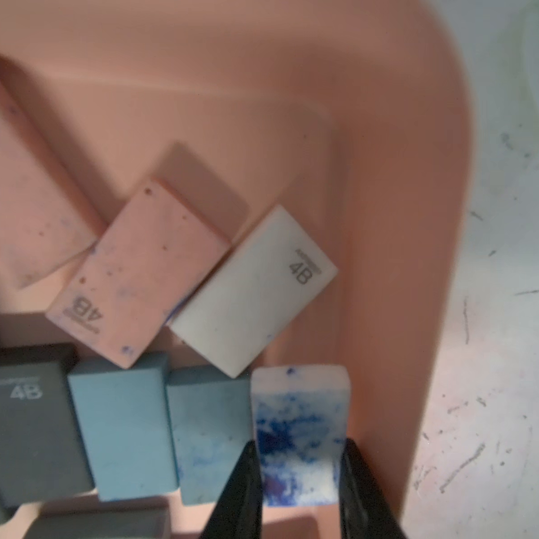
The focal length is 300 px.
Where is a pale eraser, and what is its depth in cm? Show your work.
Location: (158, 249)
Edge pixels: (84, 343), (191, 208)
Size in pixels = sqrt((191 - 84)^2 + (343 - 208)^2) = 172 px
True size ≈ 4.6 cm
Depth = focal length * true size / size in pixels = 300 * 4.6 / 172 = 8.0 cm
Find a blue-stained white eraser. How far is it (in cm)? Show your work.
Location: (299, 397)
Edge pixels: (254, 435), (345, 435)
Size in pixels = 345 - 254 = 91 px
True size ≈ 2.5 cm
Depth = focal length * true size / size in pixels = 300 * 2.5 / 91 = 8.2 cm
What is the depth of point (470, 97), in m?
0.091
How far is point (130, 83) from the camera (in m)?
0.076
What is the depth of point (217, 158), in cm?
8.4
